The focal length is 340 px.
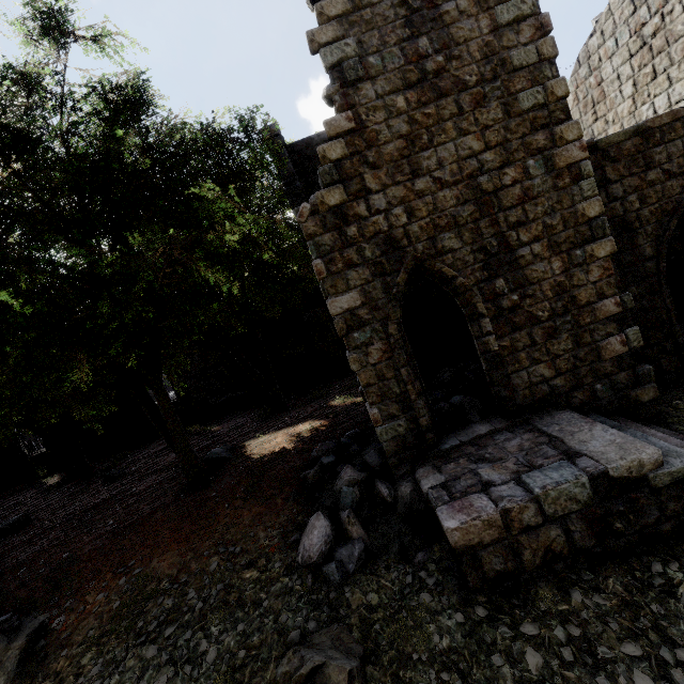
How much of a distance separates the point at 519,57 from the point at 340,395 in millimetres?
12549

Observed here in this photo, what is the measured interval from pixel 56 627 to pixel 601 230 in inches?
537

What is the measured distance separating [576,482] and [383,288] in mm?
4665

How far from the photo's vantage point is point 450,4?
671cm

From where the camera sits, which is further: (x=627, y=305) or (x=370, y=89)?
(x=627, y=305)

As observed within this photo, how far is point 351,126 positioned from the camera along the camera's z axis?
682cm

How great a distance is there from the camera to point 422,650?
485 cm

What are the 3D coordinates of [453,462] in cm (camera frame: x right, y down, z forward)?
(226, 243, 691)

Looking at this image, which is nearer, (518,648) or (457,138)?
(518,648)

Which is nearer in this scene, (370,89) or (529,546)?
(529,546)

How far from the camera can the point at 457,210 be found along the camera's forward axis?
706 cm

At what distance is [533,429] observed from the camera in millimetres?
6992

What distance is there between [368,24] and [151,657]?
12.2 metres

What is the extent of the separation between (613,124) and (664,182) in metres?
5.20

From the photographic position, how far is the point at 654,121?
317 inches

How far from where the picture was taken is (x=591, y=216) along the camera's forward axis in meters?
7.09

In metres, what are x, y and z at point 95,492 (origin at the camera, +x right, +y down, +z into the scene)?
(-9.45, 5.76, 13.12)

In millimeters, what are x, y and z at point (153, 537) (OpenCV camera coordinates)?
(-4637, 4794, 8406)

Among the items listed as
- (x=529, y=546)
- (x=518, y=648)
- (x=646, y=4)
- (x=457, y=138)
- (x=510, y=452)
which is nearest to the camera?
(x=518, y=648)

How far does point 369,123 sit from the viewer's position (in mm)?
6863

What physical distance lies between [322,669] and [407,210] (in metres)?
7.72

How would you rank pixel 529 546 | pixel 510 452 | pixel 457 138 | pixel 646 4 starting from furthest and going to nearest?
1. pixel 646 4
2. pixel 457 138
3. pixel 510 452
4. pixel 529 546

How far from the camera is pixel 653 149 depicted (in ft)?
26.8
